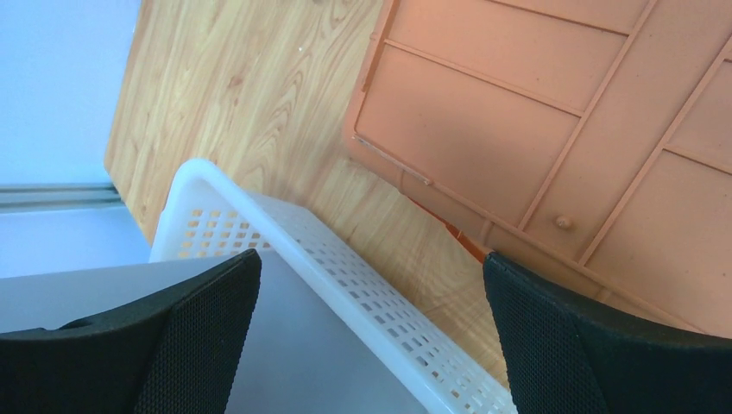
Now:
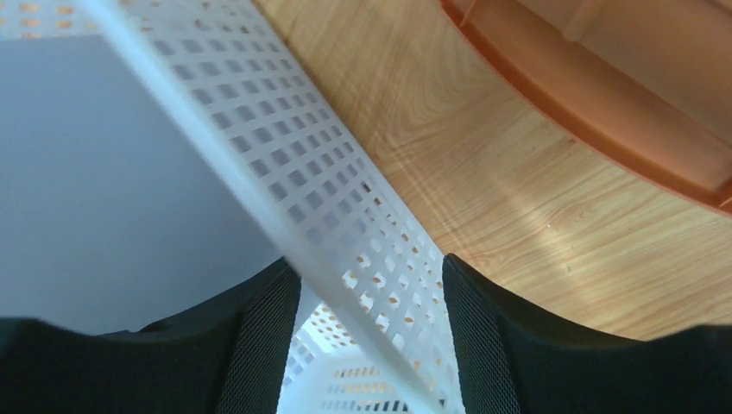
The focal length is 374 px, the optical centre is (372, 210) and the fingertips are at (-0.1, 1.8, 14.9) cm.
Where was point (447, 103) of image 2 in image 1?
[457, 280]
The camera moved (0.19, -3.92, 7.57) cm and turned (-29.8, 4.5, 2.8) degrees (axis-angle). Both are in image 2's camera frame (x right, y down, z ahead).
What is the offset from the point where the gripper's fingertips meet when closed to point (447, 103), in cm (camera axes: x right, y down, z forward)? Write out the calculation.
In image 1: (457, 280)
Lens distortion: small
With the camera's turn undone = (457, 280) rotated by (29.8, -4.5, -2.8) degrees = (427, 76)
Shift in y = 76 - 103 = -27 px
Pixels from centre = 76 - 210 = -134 px
Depth = (focal length * move down - pixels from centre * move ahead) / shift = (374 * (-3.92) - (-134) * 7.57) / (-27) = (-1466.08 - (-1014.38)) / (-27) = -451.7 / (-27) = 16.7 cm
Right of the camera = (x - centre x) * depth / focal length = (447 - 372) * 16.7 / 374 = 3.3 cm
Down from the camera = (y - centre y) * depth / focal length = (103 - 210) * 16.7 / 374 = -4.8 cm
From the fingertips = (right, down, depth) - fingertips = (3.3, -4.8, 16.7) - (-0.1, 1.8, 14.9) = (3.4, -6.6, 1.8) cm
Between the fingers? no
